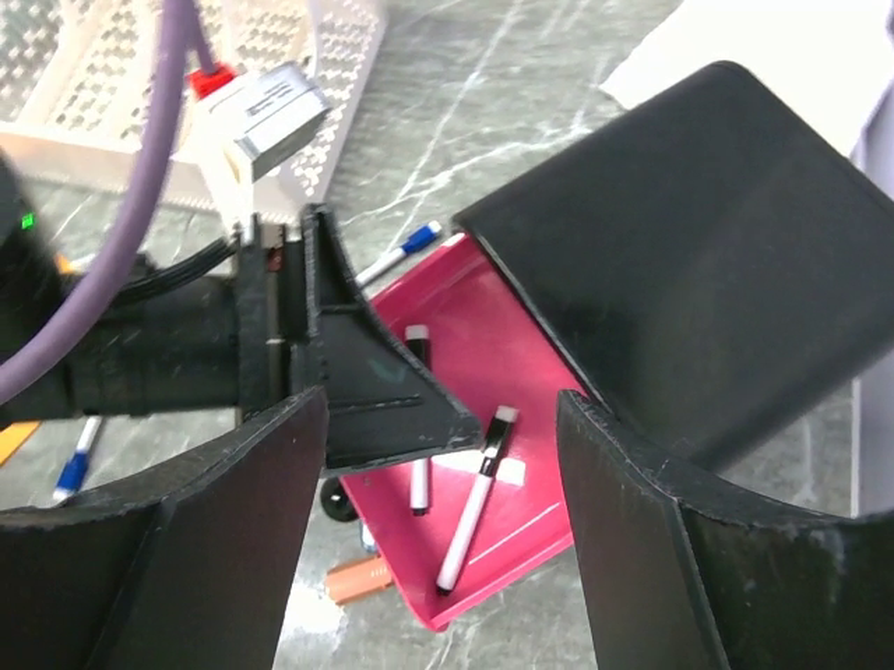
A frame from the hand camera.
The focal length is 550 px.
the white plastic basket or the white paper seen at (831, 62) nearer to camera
white paper
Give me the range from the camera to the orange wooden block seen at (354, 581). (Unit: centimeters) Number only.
40.2
